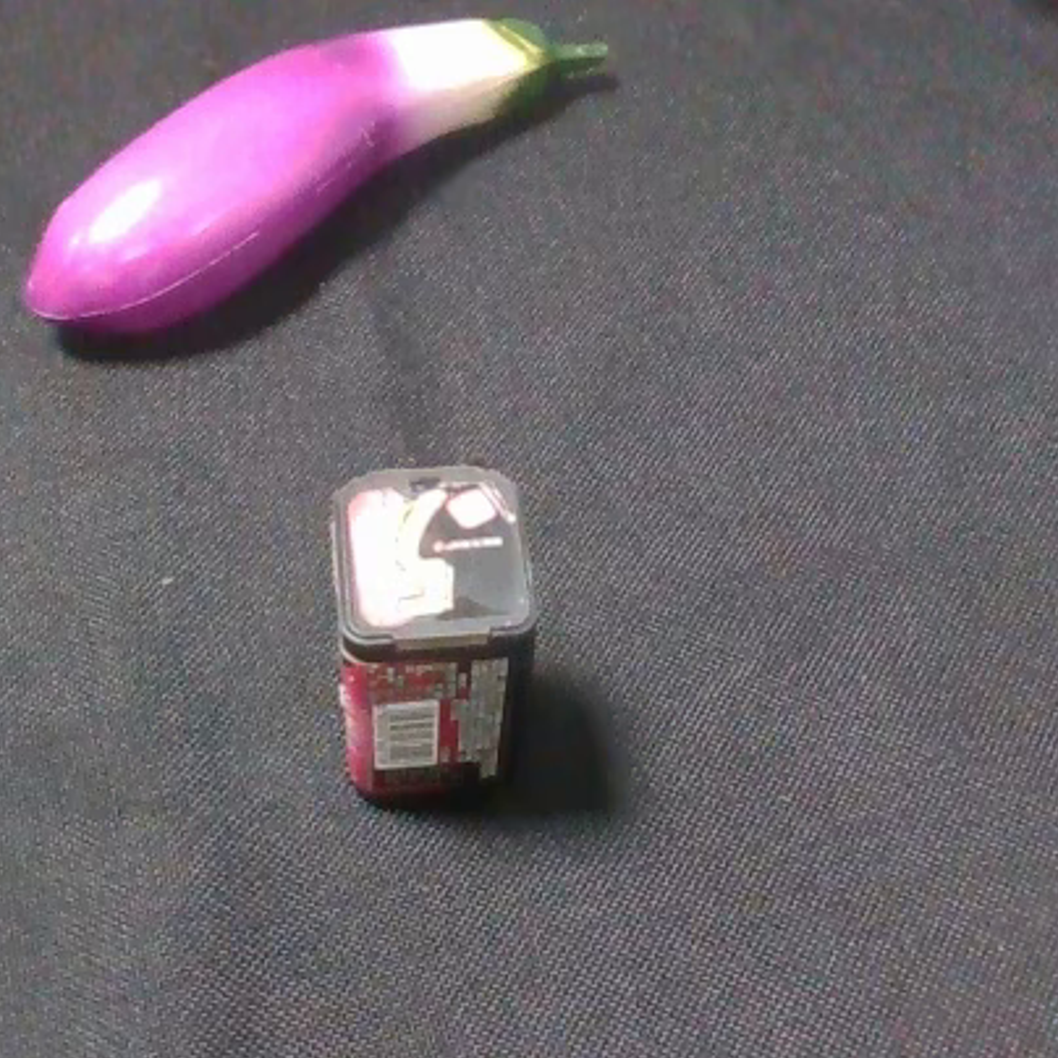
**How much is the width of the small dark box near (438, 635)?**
Approximately 0.042 metres.

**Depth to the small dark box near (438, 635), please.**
Approximately 0.333 metres.

